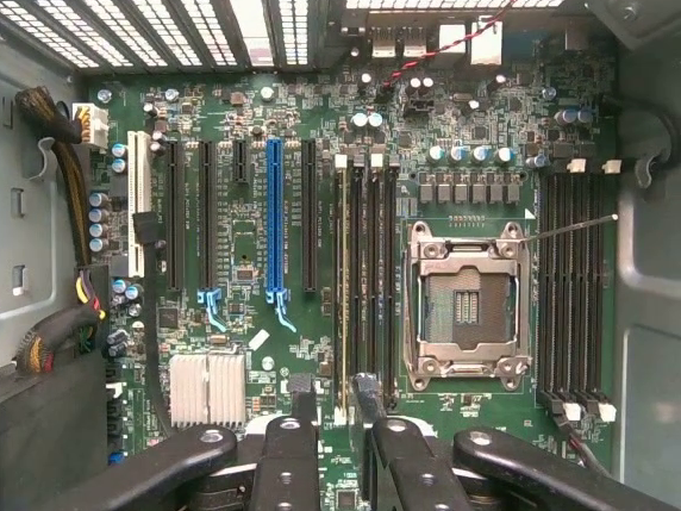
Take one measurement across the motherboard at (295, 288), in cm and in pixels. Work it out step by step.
Actual span: about 30.6 cm
Edges: (113, 306), (613, 257)
Span in the image = sqrt((613 - 113)^2 + (306 - 257)^2) = 502 px
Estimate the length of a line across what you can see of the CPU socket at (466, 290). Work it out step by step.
Actual span: about 8.3 cm
Edges: (466, 238), (466, 376)
Span in the image = 376 - 238 = 138 px
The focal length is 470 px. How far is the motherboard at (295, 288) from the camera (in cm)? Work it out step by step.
Distance = focal length * actual span / span in the image = 470 * 30.6 / 502 = 28.6 cm
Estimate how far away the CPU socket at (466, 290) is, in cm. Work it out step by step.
Distance = focal length * actual span / span in the image = 470 * 8.3 / 138 = 28.3 cm
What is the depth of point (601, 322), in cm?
28.1
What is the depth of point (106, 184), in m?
0.289
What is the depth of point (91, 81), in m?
0.287
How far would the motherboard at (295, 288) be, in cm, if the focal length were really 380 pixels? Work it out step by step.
Distance = focal length * actual span / span in the image = 380 * 30.6 / 502 = 23.2 cm
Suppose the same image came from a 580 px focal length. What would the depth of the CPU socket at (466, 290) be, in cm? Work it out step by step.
Distance = focal length * actual span / span in the image = 580 * 8.3 / 138 = 34.9 cm
